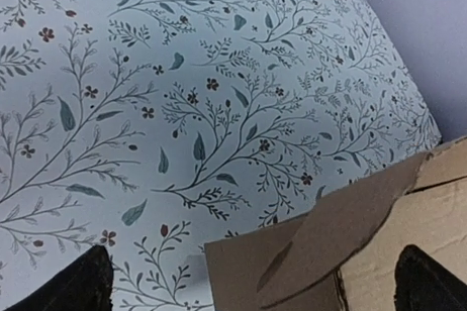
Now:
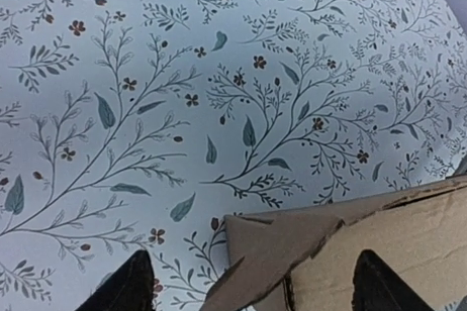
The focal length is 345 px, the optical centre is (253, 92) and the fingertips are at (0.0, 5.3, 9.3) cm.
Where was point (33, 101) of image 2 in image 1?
out of view
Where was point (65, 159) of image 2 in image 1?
[24, 155]
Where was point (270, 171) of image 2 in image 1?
[218, 185]
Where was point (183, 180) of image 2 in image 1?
[136, 186]
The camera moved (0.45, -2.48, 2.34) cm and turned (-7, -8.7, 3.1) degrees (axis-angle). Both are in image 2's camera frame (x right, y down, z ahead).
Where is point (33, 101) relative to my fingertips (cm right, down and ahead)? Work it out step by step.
In image 1: out of view, so can't triangulate
Estimated depth ≈ 26.4 cm
Right of the camera ≈ -19.5 cm
Down from the camera ≈ 0.8 cm
From the fingertips = (right, down, depth) − fingertips = (-19.5, 0.8, 26.4) − (0.0, 5.3, 9.3) = (-19.5, -4.5, 17.1) cm
Between the fingers? no
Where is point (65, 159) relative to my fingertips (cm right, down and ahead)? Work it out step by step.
In image 1: (24, 155)
Lens distortion: too large to triangulate
Estimated depth ≈ 26.0 cm
Right of the camera ≈ -16.0 cm
Down from the camera ≈ 5.6 cm
From the fingertips = (right, down, depth) − fingertips = (-16.0, 5.6, 26.0) − (0.0, 5.3, 9.3) = (-16.0, 0.3, 16.7) cm
Between the fingers? no
